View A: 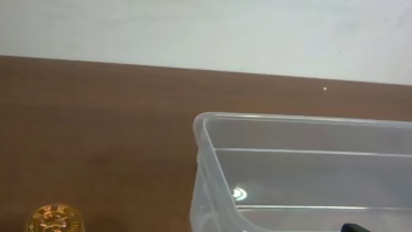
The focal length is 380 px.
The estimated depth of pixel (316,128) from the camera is 0.344 metres.
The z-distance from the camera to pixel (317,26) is 0.660 metres.
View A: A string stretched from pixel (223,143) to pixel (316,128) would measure 0.083 metres.
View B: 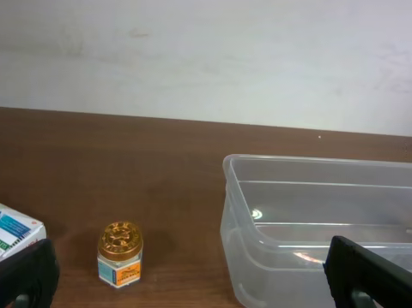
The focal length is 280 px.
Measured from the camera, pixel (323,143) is 0.623 metres away.
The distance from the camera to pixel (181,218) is 0.355 metres.
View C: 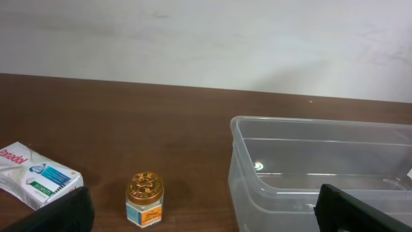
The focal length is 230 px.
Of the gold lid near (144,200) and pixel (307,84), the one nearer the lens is the gold lid near (144,200).
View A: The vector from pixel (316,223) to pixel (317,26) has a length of 0.390 metres.
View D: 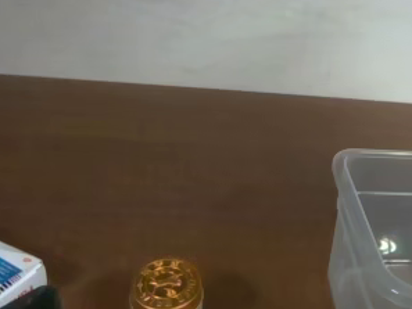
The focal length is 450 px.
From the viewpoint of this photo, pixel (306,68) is 0.605 metres away.
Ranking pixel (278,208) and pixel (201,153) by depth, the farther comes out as pixel (201,153).
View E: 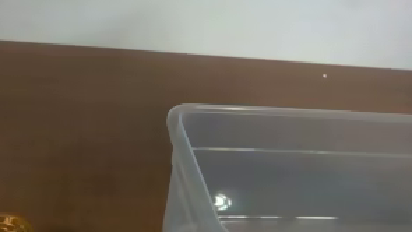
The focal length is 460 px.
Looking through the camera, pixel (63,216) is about 0.333 metres away.
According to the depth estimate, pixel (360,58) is 0.734 metres from the camera.
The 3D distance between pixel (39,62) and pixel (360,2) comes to 0.456 metres.
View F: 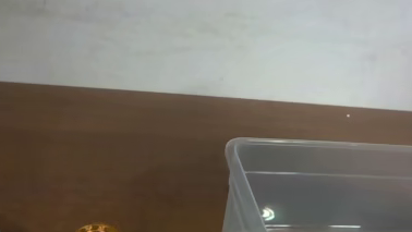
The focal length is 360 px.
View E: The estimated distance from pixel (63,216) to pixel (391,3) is 0.571 metres.
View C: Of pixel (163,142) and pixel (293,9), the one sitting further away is pixel (293,9).
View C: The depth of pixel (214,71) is 0.618 metres.
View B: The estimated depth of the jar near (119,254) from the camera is 0.235 metres.
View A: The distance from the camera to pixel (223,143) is 0.328 metres.
